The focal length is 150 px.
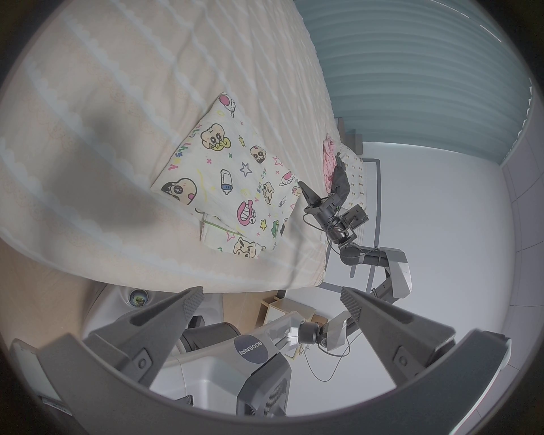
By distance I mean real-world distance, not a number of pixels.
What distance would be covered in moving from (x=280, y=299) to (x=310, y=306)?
0.34 m

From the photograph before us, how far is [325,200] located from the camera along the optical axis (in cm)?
38.9

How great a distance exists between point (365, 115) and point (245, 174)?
182.2 centimetres

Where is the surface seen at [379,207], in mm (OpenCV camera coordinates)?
(1063, -104, 1253)

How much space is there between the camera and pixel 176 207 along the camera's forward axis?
184 millimetres

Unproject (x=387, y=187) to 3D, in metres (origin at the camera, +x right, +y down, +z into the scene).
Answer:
(1.212, -0.313, 1.282)

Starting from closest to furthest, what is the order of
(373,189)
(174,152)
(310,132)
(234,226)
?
(174,152)
(234,226)
(310,132)
(373,189)

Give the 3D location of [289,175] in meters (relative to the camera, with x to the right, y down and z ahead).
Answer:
(0.044, -0.106, 0.356)

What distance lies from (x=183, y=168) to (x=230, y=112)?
0.429 ft

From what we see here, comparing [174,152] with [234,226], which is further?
[234,226]

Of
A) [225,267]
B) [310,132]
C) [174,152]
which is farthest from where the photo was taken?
[310,132]

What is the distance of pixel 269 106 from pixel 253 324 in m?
1.58

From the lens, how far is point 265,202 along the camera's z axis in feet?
1.00

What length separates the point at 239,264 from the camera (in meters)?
0.32

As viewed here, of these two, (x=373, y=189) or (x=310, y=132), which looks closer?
(x=310, y=132)

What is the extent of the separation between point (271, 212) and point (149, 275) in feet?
0.87

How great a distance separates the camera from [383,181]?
1.32 metres

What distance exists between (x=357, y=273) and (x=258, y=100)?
54.38 inches

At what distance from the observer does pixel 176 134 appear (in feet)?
0.54

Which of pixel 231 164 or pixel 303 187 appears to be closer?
pixel 231 164

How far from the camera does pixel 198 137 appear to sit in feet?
0.58

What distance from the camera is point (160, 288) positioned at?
17.6 centimetres

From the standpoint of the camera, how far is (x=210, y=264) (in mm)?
250
